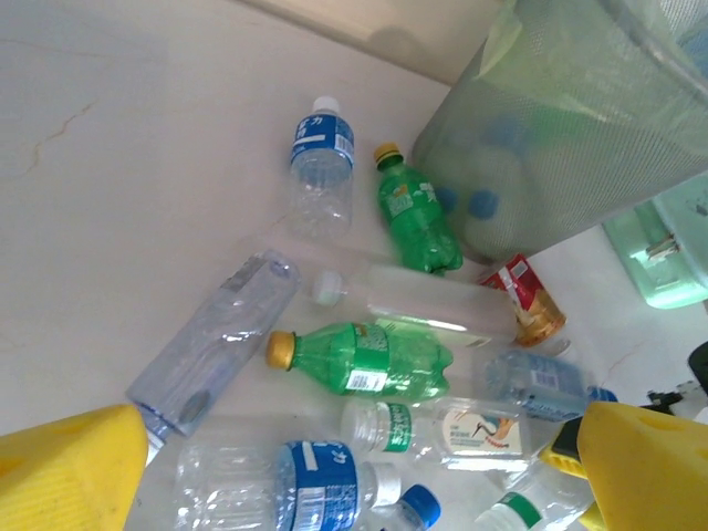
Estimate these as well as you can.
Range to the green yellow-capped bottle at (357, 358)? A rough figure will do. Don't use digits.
Three hundred forty-five millimetres
